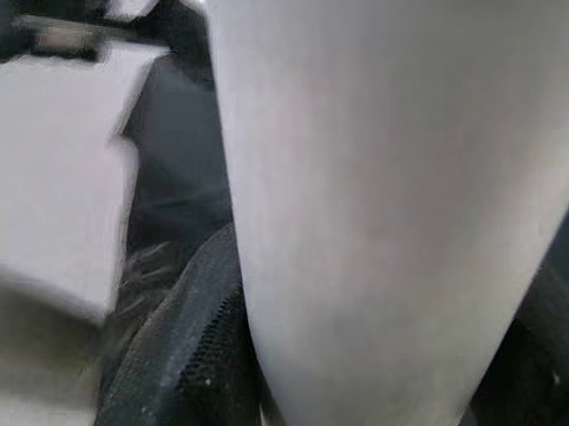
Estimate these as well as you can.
the camera and the point at (440, 384) less than 0.031 meters apart?
[A] No
[B] Yes
A
Report the depth value at the point at (19, 378).
[A] 0.204 meters
[B] 0.293 meters
[C] 0.420 meters
C
Depth estimate for the point at (412, 379), please.
[A] 0.058 meters
[B] 0.024 meters
[C] 0.091 meters
[D] 0.037 meters
A
Let me know the depth of the point at (545, 328).
[A] 0.217 meters
[B] 0.116 meters
[C] 0.062 meters
C
Estimate the distance that separates the point at (412, 379) and the point at (19, 378).
[A] 0.665 meters
[B] 0.449 meters
B
Need depth of the point at (404, 386) from the camera.
[A] 0.059 meters
[B] 0.094 meters
A
How far does the point at (409, 413) lie from the point of view of this shot?
[A] 0.063 meters
[B] 0.094 meters
A
